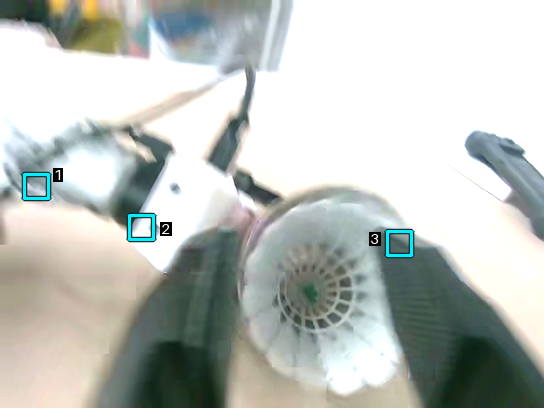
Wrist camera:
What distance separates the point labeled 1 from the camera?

About 7.3 inches.

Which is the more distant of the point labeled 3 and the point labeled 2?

The point labeled 2.

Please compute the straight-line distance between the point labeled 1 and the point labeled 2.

About 3.0 inches.

